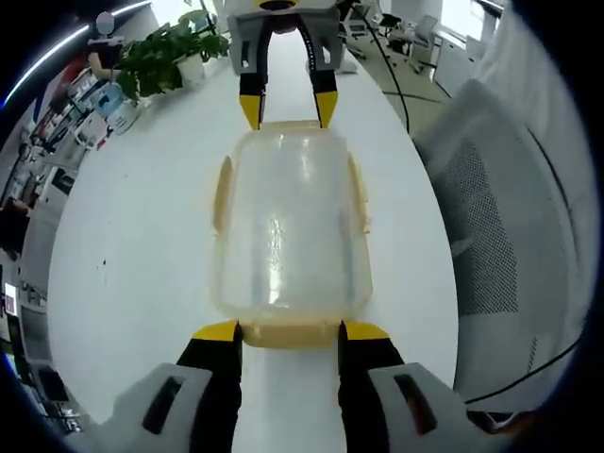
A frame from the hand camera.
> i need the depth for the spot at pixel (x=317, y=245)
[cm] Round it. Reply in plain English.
The estimated depth of the spot at pixel (x=317, y=245) from the camera is 18cm.
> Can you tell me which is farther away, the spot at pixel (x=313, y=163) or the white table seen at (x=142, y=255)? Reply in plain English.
In this photo, of the spot at pixel (x=313, y=163) and the white table seen at (x=142, y=255), the more distant one is the white table seen at (x=142, y=255).
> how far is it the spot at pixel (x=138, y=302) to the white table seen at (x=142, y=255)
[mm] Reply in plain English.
The 3D distance between the spot at pixel (x=138, y=302) and the white table seen at (x=142, y=255) comes to 79mm.
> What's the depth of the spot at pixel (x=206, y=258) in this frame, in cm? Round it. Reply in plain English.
The spot at pixel (x=206, y=258) appears at a camera distance of 24cm.
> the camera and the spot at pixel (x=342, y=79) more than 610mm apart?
Nope.
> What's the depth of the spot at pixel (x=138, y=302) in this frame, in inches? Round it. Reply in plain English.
The range from the camera to the spot at pixel (x=138, y=302) is 9in.
